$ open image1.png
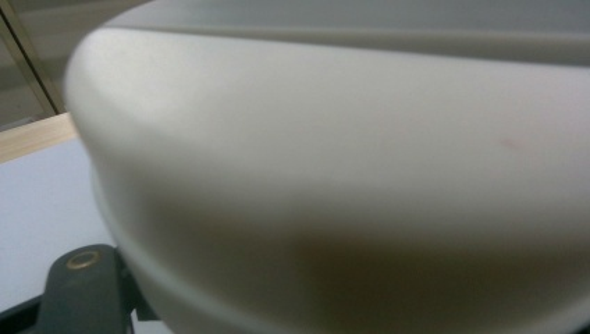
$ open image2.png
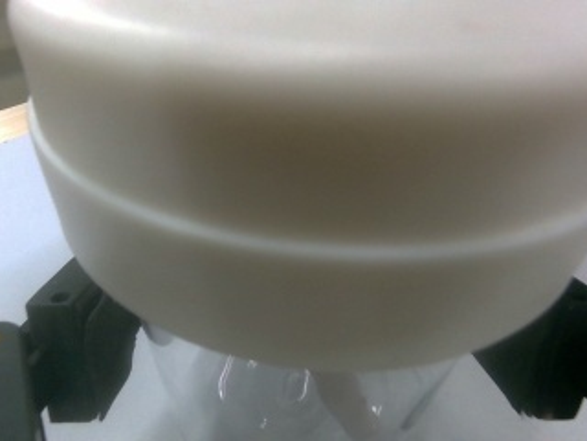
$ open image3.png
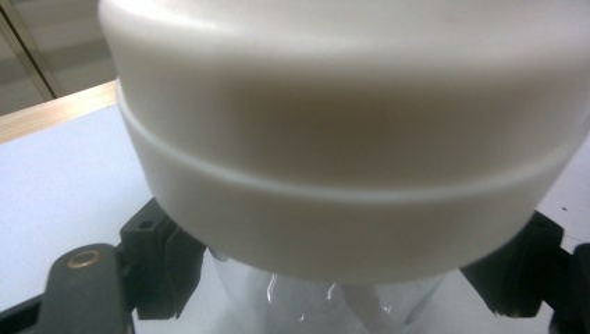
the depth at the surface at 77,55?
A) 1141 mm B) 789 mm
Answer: A)
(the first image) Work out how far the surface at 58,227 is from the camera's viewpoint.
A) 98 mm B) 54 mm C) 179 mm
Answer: C)
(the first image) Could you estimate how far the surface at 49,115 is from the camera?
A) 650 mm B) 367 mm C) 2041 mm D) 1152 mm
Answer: D)
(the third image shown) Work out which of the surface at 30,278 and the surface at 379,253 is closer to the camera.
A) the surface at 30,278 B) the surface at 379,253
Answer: B)
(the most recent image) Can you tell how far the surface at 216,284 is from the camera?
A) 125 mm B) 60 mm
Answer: A)
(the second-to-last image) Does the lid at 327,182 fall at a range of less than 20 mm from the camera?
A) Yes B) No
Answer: B)
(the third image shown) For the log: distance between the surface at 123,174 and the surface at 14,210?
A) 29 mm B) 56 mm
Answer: B)
